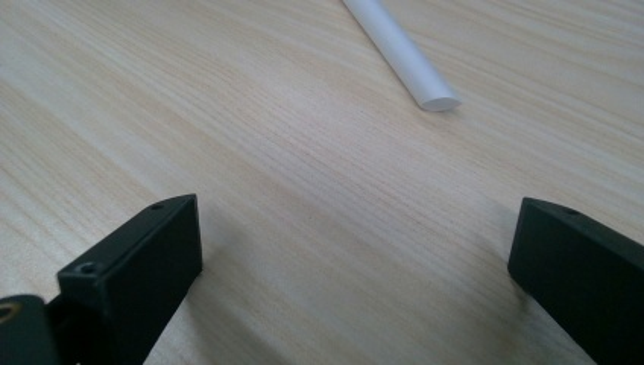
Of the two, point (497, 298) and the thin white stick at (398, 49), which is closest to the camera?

point (497, 298)

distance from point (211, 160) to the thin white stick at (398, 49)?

8.4 centimeters

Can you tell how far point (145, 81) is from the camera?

13.2 centimeters

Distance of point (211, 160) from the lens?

11.6 centimeters

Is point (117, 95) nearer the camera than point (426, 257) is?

no

